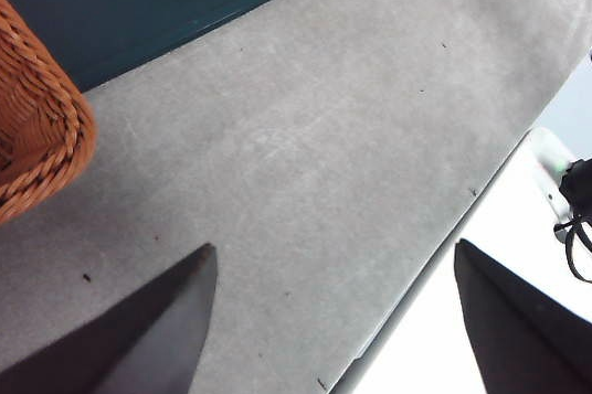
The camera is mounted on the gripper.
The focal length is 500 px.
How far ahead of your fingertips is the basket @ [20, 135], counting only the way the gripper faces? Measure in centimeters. 15.0
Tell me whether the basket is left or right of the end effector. left
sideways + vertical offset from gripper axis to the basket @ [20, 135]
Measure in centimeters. left: 17.2 and down: 2.4
